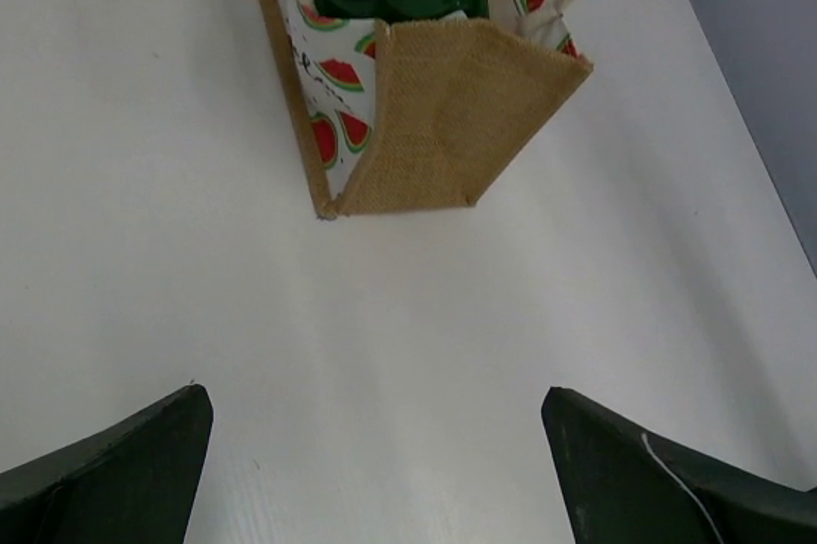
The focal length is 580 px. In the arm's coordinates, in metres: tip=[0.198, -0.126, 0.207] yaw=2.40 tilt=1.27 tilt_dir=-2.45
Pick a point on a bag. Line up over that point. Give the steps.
Bag: at (409, 113)
Going straight down, the gripper lands at: (229, 482)
Offset right in the picture ~ 0.063 m
Offset up in the picture ~ 0.203 m
Picture right, in the arm's axes = (cos(yaw), sin(yaw)) = (cos(2.40), sin(2.40)) = (-0.737, 0.675)
Picture up, in the arm's axes = (-sin(yaw), cos(yaw)) = (-0.675, -0.737)
Move = offset right * picture right + offset up * picture up = 0.063 * (-0.737, 0.675) + 0.203 * (-0.675, -0.737) = (-0.183, -0.107) m
Goal = tip + move = (0.198, -0.126) + (-0.183, -0.107) = (0.015, -0.233) m
Distance to move = sqrt((-0.183)**2 + (-0.107)**2) = 0.212 m
Already lined up (within 0.02 m)? 0.212 >= 0.02, so no
